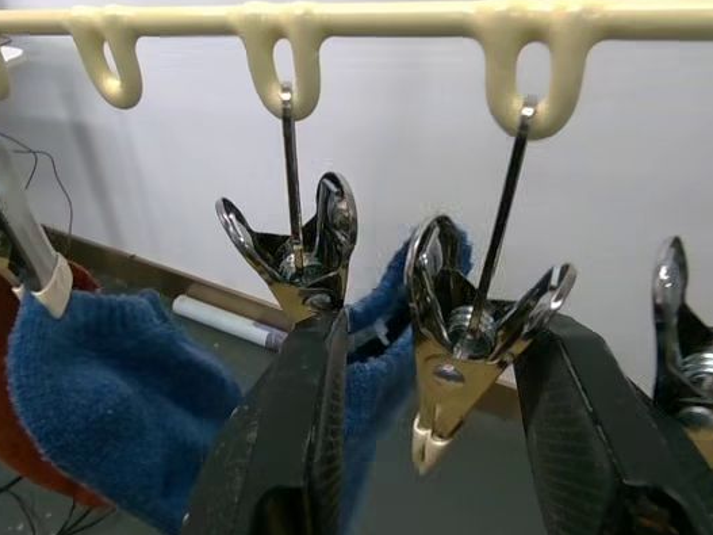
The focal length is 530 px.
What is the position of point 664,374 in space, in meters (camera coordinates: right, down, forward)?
(0.052, 0.018, 0.087)

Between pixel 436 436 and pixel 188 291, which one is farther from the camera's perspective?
pixel 188 291

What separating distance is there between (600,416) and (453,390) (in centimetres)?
4.6

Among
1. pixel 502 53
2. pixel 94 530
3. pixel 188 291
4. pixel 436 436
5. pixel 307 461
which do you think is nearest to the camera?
pixel 307 461

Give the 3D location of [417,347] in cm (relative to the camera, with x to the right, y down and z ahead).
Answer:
(1.2, 1.6, 10.4)

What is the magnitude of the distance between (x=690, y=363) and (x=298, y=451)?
70mm

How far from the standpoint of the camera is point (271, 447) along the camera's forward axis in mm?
65

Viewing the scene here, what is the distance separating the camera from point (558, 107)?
9.0 centimetres

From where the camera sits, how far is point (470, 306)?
97 mm

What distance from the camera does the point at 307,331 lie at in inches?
3.46

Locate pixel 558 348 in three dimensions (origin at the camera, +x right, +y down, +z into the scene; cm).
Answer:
(3.1, 1.2, 8.0)

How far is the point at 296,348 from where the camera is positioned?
83 mm

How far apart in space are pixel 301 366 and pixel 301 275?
0.042 m

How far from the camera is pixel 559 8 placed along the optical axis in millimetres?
80

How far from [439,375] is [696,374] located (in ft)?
0.148

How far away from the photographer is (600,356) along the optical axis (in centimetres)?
7.7

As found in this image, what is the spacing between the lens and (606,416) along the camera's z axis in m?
0.066

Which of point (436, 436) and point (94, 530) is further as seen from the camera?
point (94, 530)

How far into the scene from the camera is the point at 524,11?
8.2 cm

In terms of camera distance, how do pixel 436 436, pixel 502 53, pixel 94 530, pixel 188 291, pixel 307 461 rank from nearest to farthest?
pixel 307 461
pixel 502 53
pixel 436 436
pixel 94 530
pixel 188 291

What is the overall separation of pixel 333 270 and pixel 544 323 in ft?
0.169
